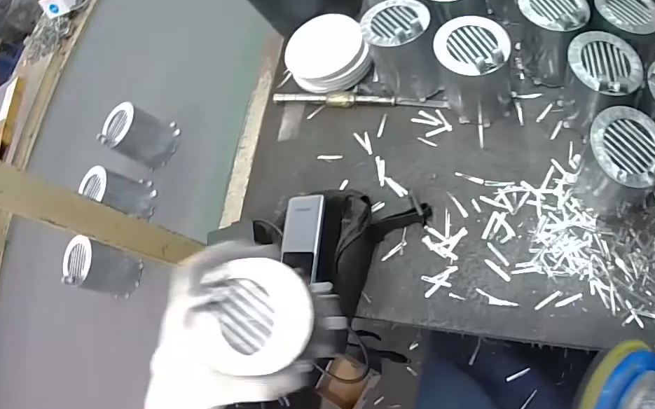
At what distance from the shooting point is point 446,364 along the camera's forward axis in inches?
23.26

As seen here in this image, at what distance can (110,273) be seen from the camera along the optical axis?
64.2 centimetres

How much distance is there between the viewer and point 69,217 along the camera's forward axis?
388 millimetres

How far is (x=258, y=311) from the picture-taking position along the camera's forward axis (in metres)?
0.31

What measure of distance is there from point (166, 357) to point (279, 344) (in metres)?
0.10

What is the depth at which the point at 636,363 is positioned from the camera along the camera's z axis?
10.29 inches

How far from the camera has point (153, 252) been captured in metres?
0.49

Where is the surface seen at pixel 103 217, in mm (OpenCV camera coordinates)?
(-240, 8, 421)

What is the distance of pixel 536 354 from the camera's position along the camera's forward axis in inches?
21.43

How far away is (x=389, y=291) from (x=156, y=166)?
19.70 inches

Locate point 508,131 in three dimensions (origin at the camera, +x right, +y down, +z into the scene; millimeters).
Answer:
(233, -99, 518)

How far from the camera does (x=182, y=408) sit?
31.6cm

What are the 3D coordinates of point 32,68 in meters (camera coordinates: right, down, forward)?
(-1.018, -0.530, 1.218)

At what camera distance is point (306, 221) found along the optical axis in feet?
1.71
